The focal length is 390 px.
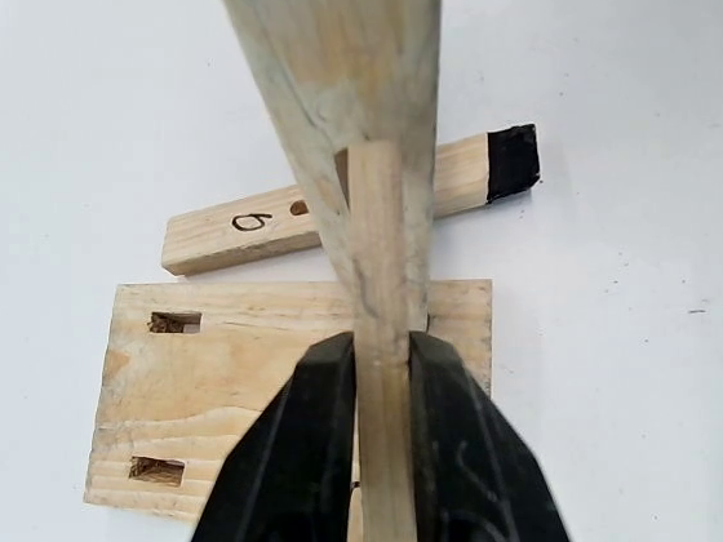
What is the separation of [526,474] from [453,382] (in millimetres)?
18

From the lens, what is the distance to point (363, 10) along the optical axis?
0.080 meters

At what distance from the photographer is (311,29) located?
0.081 metres

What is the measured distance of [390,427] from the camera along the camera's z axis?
8.4 centimetres

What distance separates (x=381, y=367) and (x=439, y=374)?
18 millimetres

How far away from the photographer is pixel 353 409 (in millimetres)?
77

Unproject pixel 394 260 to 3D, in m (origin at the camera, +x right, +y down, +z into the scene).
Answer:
(0.008, -0.002, 0.088)

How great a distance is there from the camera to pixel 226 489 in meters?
0.058

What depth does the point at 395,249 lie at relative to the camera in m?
0.088

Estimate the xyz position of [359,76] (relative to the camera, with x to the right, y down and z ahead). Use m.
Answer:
(0.000, -0.040, 0.086)

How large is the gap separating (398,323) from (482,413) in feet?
0.095

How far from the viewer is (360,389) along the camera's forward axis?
0.086 m

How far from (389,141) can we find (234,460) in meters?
0.073

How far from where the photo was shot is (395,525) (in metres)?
0.084

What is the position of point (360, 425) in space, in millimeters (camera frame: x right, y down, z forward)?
(0, 35, 86)

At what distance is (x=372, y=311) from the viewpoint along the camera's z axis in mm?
87
